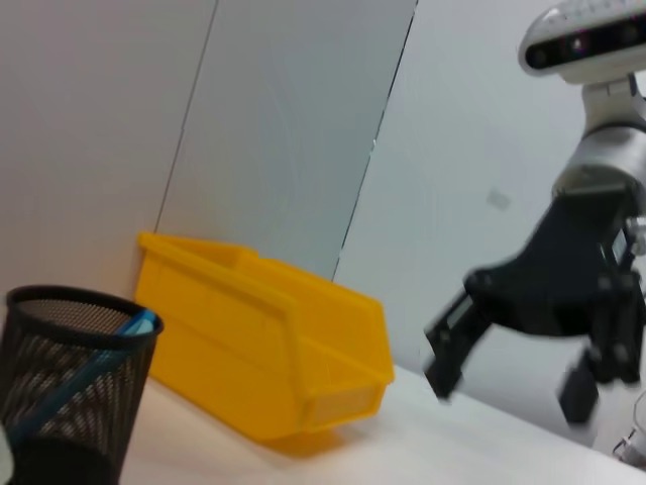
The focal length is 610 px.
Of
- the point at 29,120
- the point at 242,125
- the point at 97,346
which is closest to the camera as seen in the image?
the point at 97,346

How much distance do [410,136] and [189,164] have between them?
0.400 m

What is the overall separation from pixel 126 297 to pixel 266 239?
0.211 metres

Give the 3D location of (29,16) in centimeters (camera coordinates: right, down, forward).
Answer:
(-18.7, -14.9, 40.5)

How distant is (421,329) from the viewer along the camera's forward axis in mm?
858

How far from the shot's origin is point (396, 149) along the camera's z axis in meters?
0.881

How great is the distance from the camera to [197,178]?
0.587 meters

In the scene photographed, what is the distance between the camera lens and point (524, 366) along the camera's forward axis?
80.0 centimetres

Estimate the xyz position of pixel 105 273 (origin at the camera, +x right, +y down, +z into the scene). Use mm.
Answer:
(-179, 24, 525)

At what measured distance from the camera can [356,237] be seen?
2.959 ft

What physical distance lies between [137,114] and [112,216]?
0.087m

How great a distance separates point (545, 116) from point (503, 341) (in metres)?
0.296

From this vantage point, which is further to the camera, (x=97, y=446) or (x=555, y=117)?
(x=555, y=117)

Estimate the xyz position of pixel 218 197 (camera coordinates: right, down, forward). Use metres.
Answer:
(-0.099, -0.049, 0.622)

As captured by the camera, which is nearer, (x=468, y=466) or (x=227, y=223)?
(x=468, y=466)

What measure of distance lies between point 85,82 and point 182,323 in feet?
0.666

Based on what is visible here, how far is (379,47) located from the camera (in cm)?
81.6

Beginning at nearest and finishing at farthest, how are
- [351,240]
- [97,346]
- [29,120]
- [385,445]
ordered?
[97,346] < [29,120] < [385,445] < [351,240]

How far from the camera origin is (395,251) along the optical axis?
0.878 meters

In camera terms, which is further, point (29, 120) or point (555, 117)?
point (555, 117)

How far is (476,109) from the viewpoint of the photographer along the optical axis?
83.6cm

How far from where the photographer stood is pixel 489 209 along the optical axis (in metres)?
0.826

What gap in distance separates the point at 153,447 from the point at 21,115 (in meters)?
0.243
